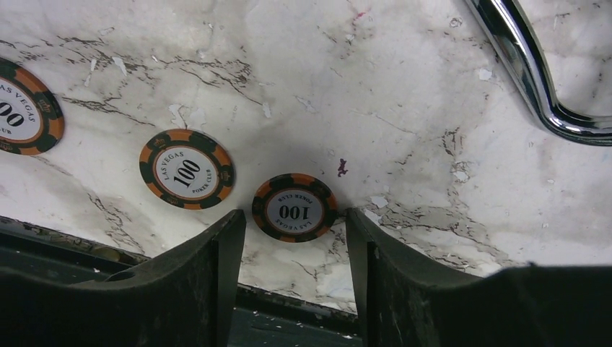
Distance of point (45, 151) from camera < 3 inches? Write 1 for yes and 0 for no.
0
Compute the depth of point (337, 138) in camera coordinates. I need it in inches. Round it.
About 5 inches
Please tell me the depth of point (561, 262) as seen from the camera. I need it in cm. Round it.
About 17 centimetres
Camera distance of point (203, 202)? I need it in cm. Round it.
About 15 centimetres
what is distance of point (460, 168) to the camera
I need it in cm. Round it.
About 14 centimetres
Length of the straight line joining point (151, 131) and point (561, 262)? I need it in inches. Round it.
About 9 inches
